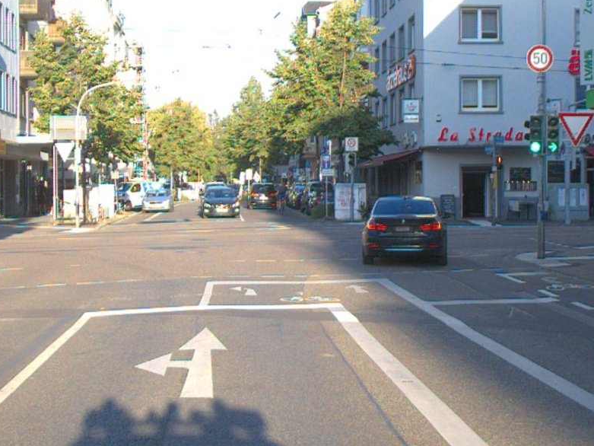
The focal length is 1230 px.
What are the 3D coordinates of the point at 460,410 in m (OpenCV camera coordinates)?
(1.16, 1.27, 8.82)

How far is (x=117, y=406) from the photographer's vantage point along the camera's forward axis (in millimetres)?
8792

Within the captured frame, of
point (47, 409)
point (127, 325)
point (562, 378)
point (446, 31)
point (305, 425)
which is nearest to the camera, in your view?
point (305, 425)

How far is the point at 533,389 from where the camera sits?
9.92 metres

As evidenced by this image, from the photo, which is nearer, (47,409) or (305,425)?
(305,425)

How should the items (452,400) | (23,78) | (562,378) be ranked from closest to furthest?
(452,400) < (562,378) < (23,78)

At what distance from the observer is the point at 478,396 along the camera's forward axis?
9524 mm

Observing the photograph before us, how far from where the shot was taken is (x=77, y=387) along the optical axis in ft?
32.0

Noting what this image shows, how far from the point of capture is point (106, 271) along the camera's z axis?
2261cm

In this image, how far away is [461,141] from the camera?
2177 inches

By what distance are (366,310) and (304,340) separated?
10.6 ft

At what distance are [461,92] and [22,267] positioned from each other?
3609cm

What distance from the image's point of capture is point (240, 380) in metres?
9.89

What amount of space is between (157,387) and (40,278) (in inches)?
478

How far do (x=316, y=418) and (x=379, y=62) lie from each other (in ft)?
221

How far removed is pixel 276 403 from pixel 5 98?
52.2 m

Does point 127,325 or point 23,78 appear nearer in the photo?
point 127,325

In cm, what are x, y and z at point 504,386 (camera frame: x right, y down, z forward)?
(168, 126, 1003)

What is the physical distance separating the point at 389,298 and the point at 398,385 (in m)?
8.07

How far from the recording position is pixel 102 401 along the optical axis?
8.95 meters

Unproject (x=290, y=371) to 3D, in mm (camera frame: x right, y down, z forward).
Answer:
(-52, 1194, 10432)

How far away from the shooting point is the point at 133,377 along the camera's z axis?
1004 centimetres

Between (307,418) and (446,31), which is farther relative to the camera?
(446,31)
